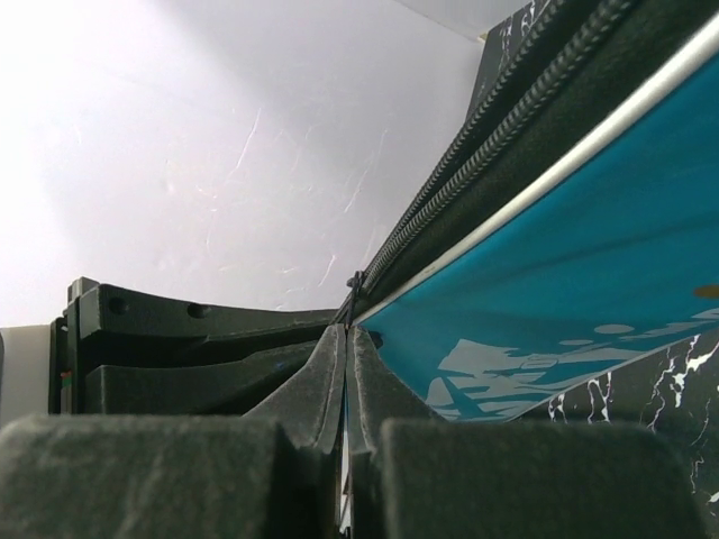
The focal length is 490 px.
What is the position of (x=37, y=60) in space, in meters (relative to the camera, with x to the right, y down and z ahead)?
(-0.431, -0.281, 0.639)

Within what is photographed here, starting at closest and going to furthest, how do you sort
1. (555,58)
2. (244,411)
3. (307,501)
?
1. (307,501)
2. (555,58)
3. (244,411)

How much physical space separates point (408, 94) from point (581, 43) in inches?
32.21

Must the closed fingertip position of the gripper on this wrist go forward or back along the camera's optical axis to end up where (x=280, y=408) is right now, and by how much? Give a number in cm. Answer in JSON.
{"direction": "back", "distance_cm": 6.5}

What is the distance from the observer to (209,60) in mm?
721

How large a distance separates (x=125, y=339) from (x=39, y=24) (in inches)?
26.32

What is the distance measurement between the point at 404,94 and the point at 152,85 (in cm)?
40.8

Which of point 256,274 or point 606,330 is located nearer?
point 606,330

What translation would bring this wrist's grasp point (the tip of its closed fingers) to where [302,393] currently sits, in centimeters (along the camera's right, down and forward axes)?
(-0.7, 0.2, -5.8)

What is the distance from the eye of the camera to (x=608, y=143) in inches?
3.34

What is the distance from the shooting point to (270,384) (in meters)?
0.205

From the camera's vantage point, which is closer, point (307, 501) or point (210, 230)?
point (307, 501)

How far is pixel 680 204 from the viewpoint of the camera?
0.100m

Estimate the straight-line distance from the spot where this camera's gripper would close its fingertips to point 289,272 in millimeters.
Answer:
639

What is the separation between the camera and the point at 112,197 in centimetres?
67.8

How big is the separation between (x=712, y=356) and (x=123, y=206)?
0.700 metres

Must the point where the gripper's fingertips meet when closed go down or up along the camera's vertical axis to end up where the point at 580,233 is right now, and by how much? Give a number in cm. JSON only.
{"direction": "up", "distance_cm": 3.0}

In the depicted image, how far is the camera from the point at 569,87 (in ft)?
0.265

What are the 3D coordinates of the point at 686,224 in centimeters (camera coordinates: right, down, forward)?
(7.2, -1.0, 10.7)

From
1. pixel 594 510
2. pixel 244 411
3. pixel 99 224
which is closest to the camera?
pixel 594 510

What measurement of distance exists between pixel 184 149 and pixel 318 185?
211 mm

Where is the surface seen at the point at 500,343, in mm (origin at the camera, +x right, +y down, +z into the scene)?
(52, 27, 182)

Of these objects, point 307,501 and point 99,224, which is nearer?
point 307,501

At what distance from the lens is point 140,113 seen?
0.688 metres

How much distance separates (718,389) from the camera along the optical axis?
35.6cm

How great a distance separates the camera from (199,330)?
0.203 m

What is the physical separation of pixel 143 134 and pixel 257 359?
1.968 feet
